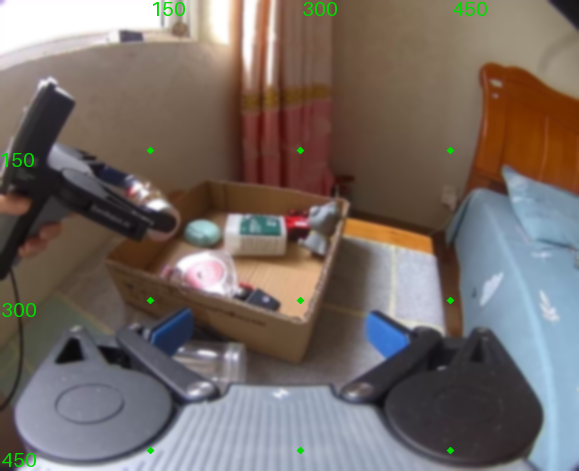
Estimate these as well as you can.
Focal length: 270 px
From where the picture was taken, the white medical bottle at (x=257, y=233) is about 0.356 meters away.
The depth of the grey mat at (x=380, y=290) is 0.351 meters.
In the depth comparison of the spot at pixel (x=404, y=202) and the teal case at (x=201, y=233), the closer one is the teal case at (x=201, y=233).
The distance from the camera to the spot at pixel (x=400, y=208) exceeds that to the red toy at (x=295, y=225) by 0.973 meters.
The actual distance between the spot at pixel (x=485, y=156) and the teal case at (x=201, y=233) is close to 1.185 meters.
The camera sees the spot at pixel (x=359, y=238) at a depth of 0.444 meters.
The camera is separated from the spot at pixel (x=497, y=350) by 0.064 meters.
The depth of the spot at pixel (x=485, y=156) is 0.875 meters.
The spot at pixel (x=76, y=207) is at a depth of 0.150 meters.
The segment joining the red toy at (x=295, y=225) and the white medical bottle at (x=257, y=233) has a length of 0.070 meters.
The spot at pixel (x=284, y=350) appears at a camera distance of 0.250 meters.
